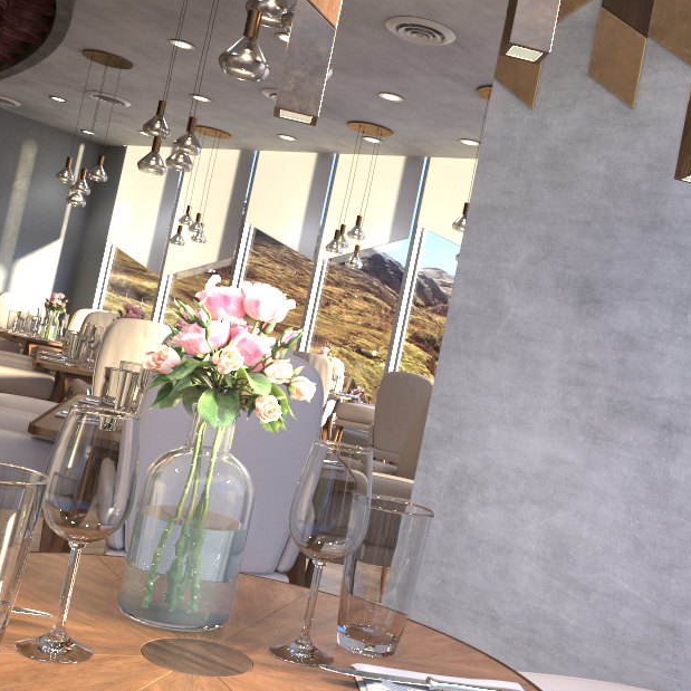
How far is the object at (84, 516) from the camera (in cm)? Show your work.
Edge pixels: (104, 405), (58, 662)
True span ≈ 26.3 cm
Apparent span = √((104 - 58)² + (662 - 405)²) = 261 px
Focal length ≈ 990 px
Depth = focal length · true span / apparent span = 990 · 26.3 / 261 = 99.8 cm
